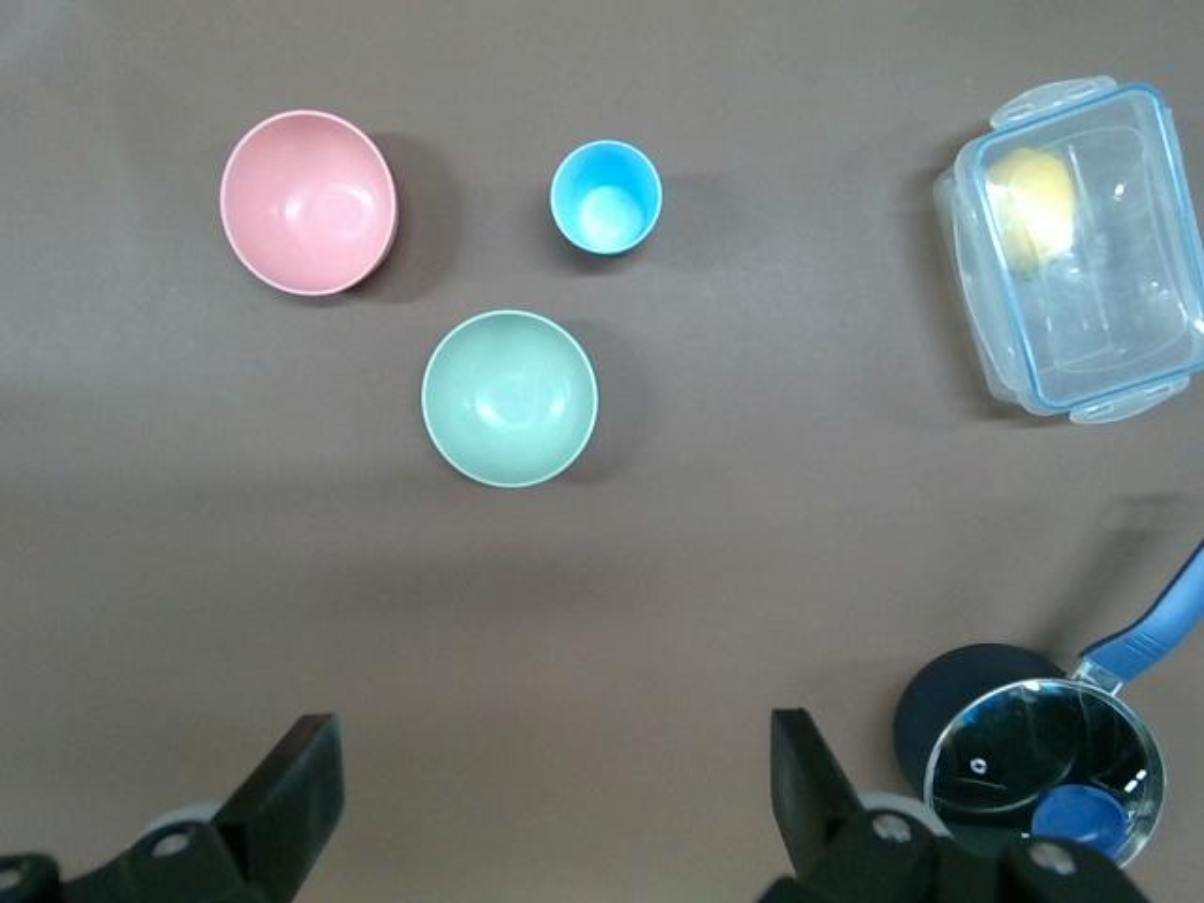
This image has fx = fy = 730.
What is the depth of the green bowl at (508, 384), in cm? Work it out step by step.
Physical span ≈ 13.8 cm
Opposite edges: (509, 311), (509, 486)
Span in pixels = 486 − 311 = 175 px
Distance from the camera = focal length × physical span / span in pixels = 730 × 13.8 / 175 = 57.6 cm
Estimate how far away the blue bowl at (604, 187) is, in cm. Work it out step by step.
Physical span ≈ 8.6 cm
Opposite edges: (605, 140), (605, 253)
Span in pixels = 253 − 140 = 113 px
Distance from the camera = focal length × physical span / span in pixels = 730 × 8.6 / 113 = 55.6 cm
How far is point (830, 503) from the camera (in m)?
0.607
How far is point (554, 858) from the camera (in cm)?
66.0
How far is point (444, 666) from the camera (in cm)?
64.1
